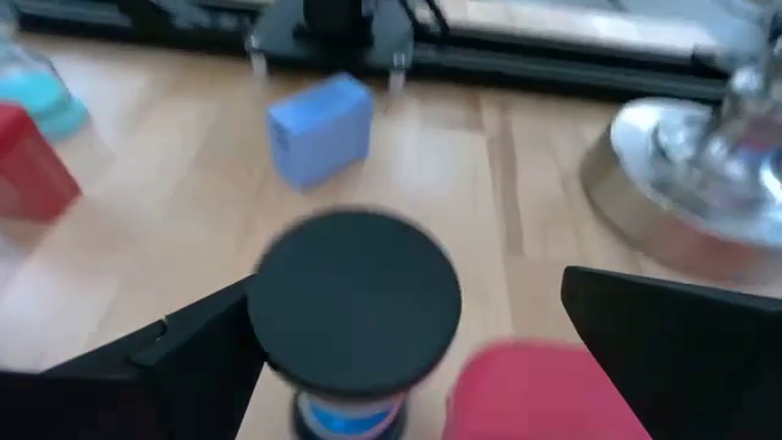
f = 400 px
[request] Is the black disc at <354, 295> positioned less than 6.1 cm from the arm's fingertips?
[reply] yes
